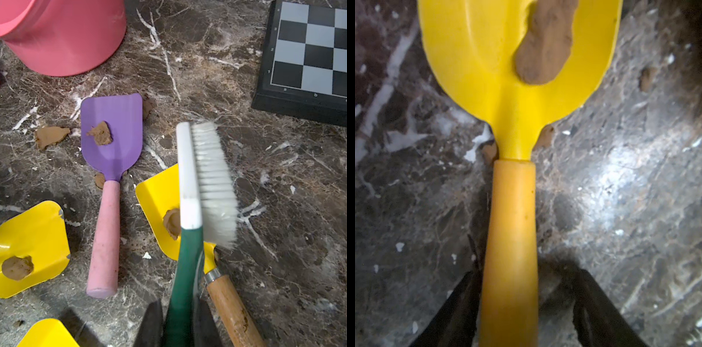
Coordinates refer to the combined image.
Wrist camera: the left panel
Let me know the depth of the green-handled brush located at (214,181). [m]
about 0.129 m

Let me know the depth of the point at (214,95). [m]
about 0.307 m

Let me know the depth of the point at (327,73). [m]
about 0.274 m

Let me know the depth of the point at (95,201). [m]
about 0.267 m

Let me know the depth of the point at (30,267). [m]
about 0.228 m

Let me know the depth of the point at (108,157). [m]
about 0.278 m

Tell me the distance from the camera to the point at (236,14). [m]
about 0.354 m

